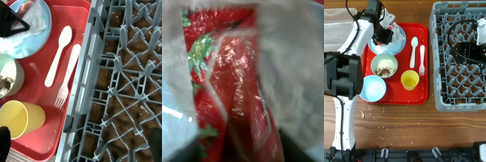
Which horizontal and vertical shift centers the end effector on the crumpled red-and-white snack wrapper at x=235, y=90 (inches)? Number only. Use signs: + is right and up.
[-0.1, 1.5]

